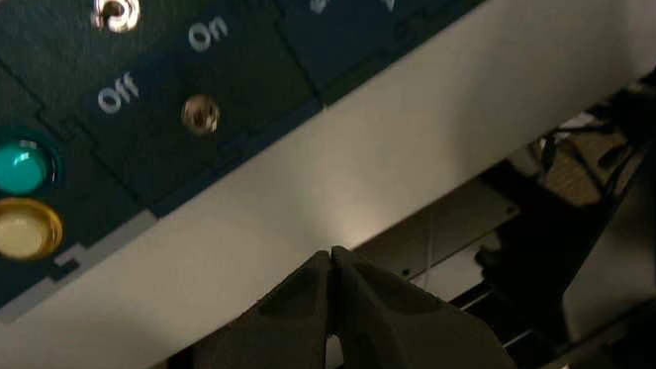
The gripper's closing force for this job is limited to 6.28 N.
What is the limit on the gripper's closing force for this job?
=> The closing force is limited to 6.28 N.
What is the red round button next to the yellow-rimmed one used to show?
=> The round button next to the yellow-rimmed one is green, not red, and the photo doesn't show what it is used for.
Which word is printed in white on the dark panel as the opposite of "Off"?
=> On
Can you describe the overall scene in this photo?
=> A dark control panel with round coloured parts, small metal fittings and white markings sits at the upper left, bordered by a pale surface that runs diagonally across the view. Dark gripper fingers show at the bottom edge, and the right side is dim with dark, cluttered shapes.
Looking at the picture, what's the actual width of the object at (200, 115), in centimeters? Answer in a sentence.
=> That'd be about 1.7 cm.
